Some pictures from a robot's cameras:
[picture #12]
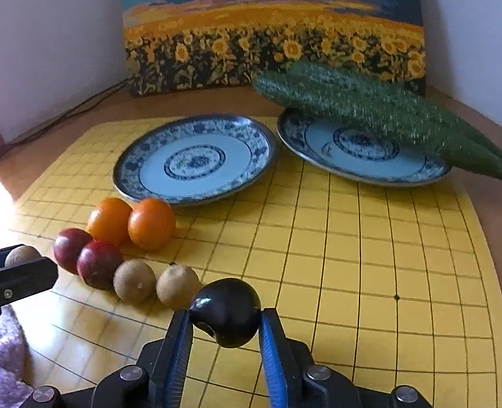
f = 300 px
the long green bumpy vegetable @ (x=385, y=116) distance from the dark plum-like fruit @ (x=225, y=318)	0.21 meters
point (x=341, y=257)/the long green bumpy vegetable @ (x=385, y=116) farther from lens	the long green bumpy vegetable @ (x=385, y=116)
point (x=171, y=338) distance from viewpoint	0.09 meters
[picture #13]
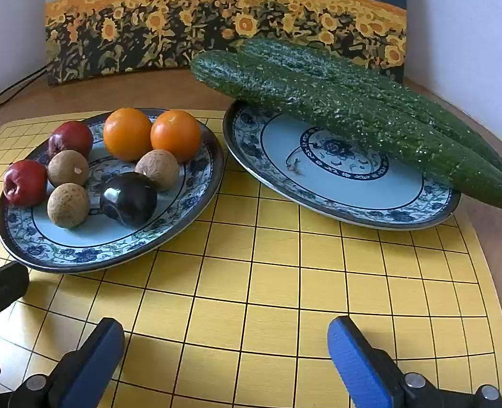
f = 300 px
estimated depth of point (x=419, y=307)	0.13 meters
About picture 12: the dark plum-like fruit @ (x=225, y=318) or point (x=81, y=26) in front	the dark plum-like fruit @ (x=225, y=318)
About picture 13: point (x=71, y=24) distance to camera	0.29 meters
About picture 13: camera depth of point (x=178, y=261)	0.14 meters
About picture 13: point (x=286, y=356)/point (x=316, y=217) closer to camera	point (x=286, y=356)
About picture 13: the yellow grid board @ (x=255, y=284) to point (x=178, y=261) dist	0.04 meters
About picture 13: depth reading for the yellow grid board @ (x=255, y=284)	0.13 meters
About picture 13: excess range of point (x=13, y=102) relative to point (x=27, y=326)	0.20 meters
